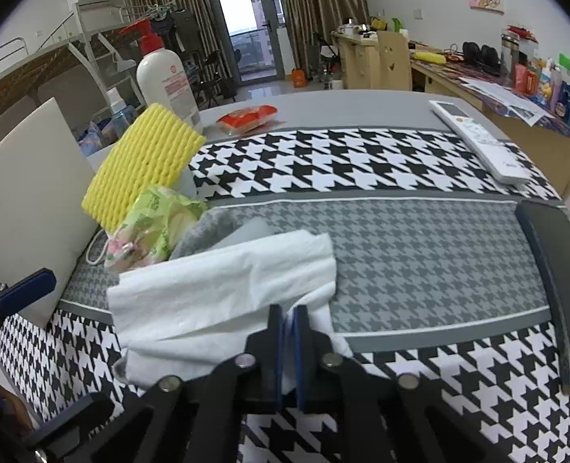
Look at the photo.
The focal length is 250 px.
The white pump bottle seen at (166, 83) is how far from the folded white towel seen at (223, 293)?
About 263 mm apart.
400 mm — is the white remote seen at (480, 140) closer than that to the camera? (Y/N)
Y
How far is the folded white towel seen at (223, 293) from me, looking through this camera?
116 mm from the camera.
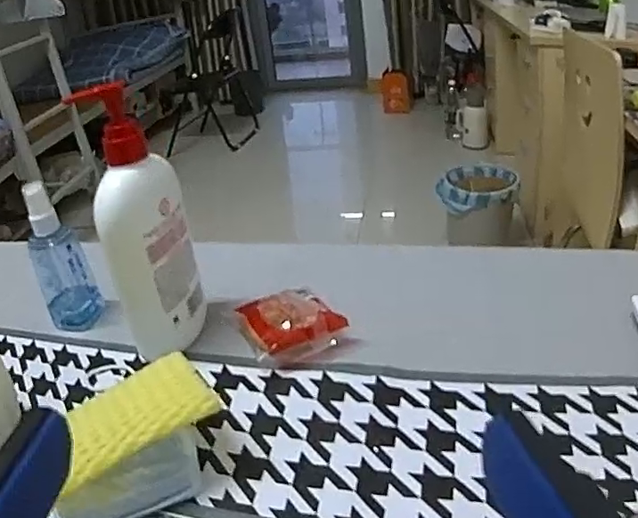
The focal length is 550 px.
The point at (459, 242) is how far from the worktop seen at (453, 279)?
About 1358 mm apart.
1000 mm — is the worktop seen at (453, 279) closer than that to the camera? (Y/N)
Y
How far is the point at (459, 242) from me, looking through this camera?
1745 mm from the camera.
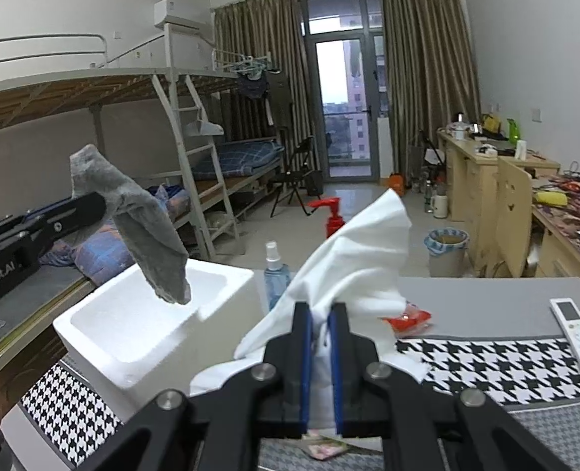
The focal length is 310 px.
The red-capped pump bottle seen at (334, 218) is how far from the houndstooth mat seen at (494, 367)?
About 291 mm apart.
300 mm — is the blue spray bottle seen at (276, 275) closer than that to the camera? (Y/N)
N
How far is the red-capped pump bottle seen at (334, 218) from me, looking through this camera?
382 mm from the camera.
